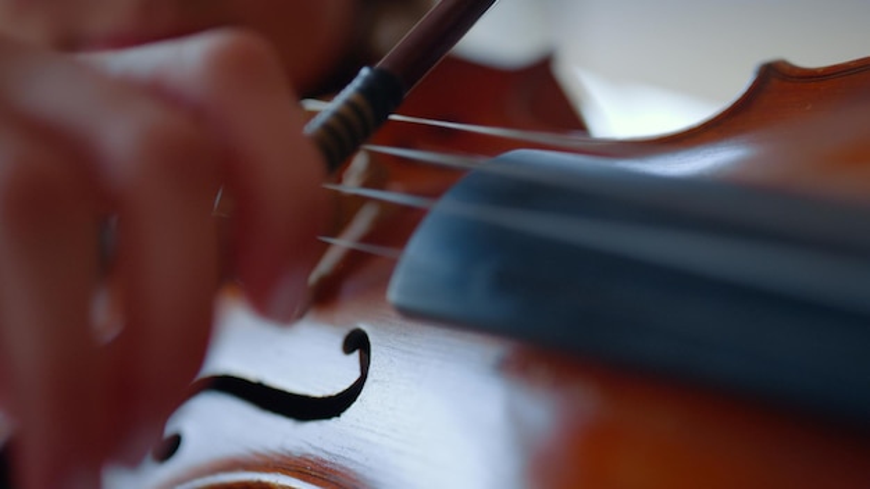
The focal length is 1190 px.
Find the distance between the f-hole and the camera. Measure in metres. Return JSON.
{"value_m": 0.318}
